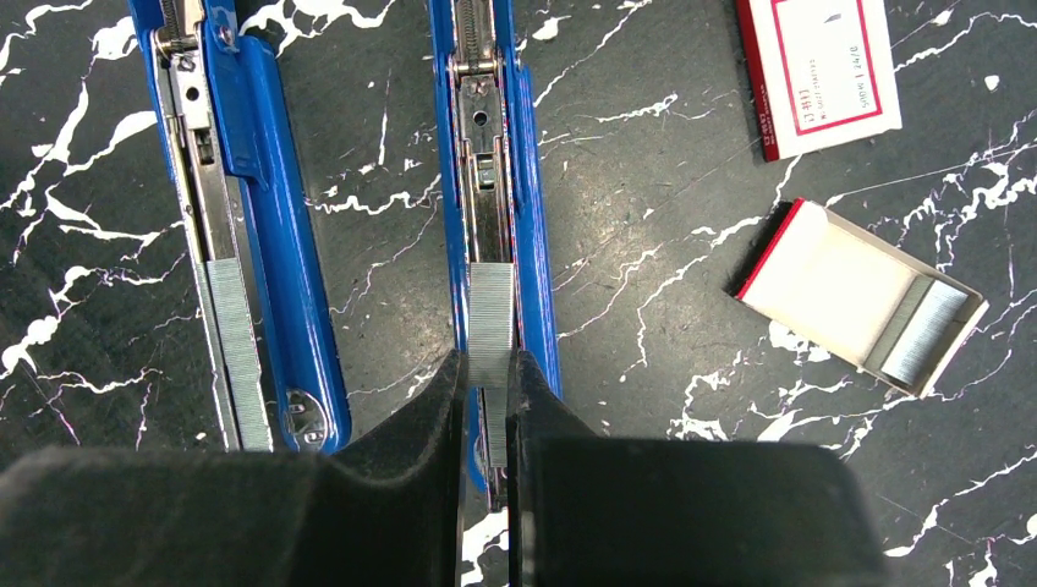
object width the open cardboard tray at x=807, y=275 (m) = 0.04
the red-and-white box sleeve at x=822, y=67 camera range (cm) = 16
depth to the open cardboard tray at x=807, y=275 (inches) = 7
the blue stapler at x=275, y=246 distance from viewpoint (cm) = 18
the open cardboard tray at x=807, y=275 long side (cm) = 7
